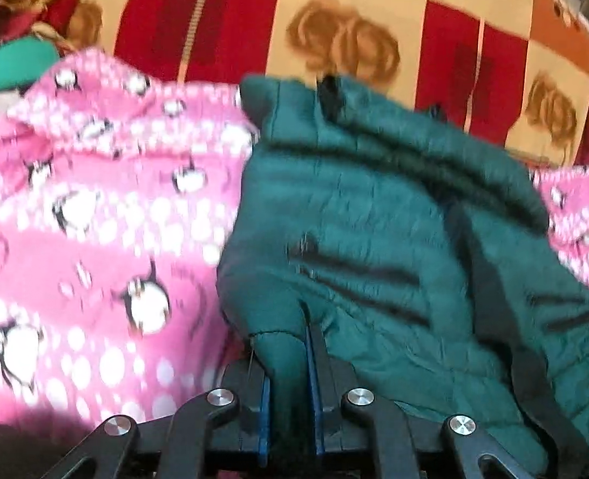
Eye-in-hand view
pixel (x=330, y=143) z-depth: 338 millimetres
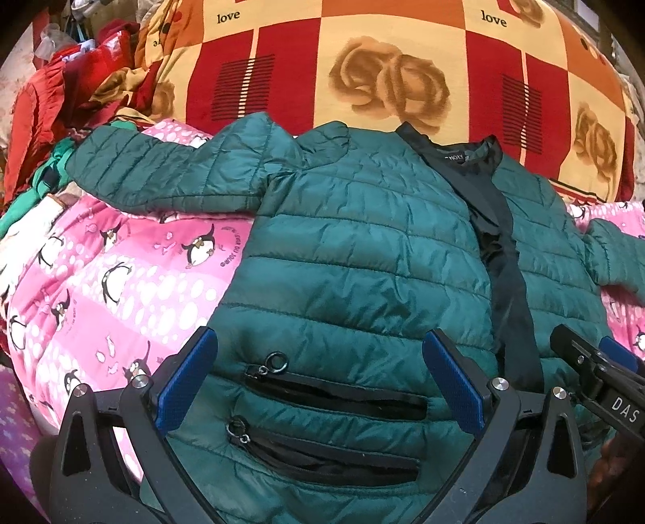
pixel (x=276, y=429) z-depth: 118 millimetres
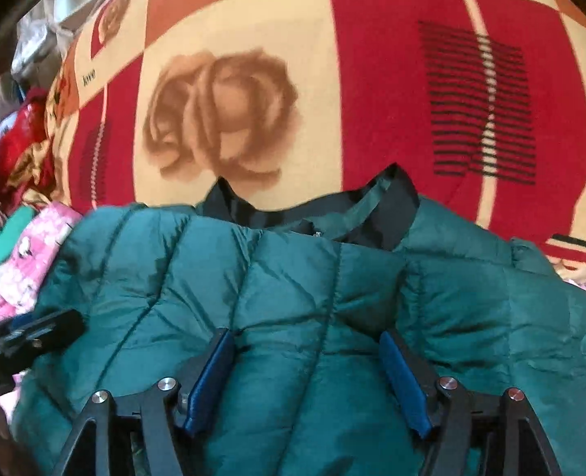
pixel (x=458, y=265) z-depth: 118 millimetres
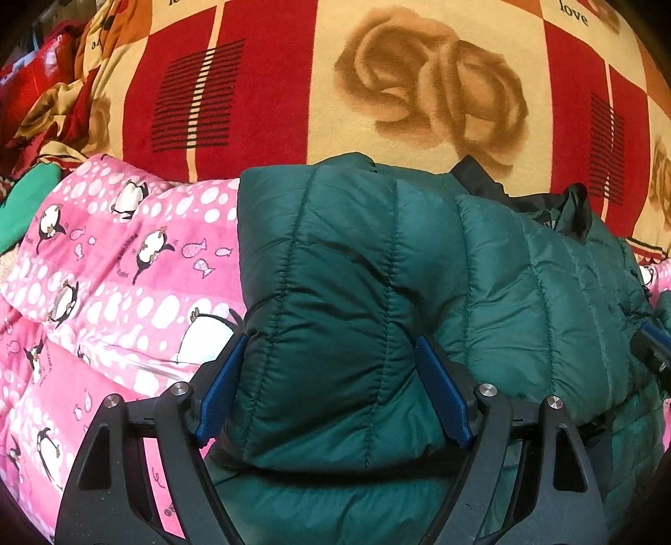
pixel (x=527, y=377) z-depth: 90 millimetres
